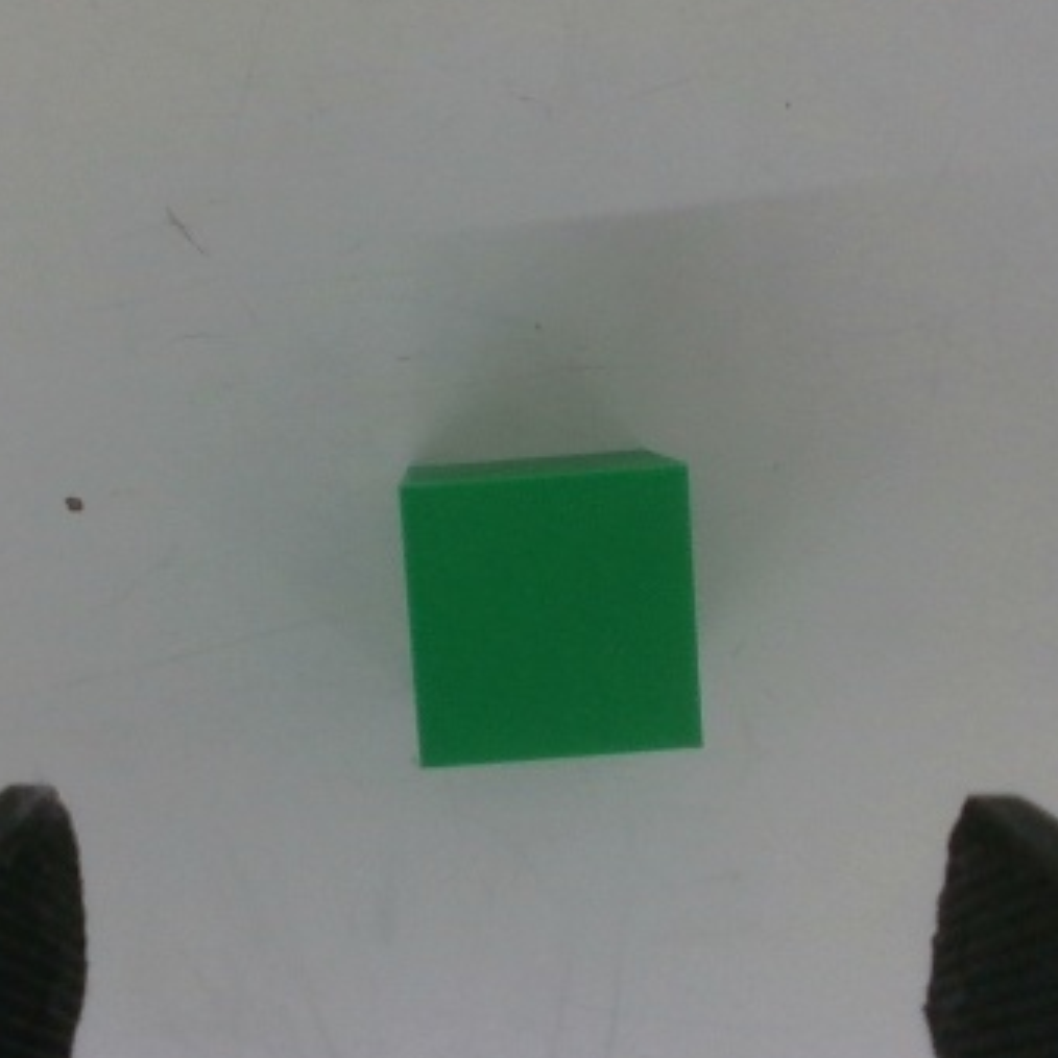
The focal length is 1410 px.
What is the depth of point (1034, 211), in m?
0.286
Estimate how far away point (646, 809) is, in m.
0.300
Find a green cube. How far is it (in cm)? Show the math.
Pixel: (549, 536)
Edge pixels: (541, 461), (564, 754)
Apparent span = √((564 − 541)² + (754 − 461)²) = 294 px
True span ≈ 5.1 cm
Distance = focal length × true span ÷ apparent span = 1410 × 5.1 ÷ 294 = 24.5 cm
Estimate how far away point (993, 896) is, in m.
0.107
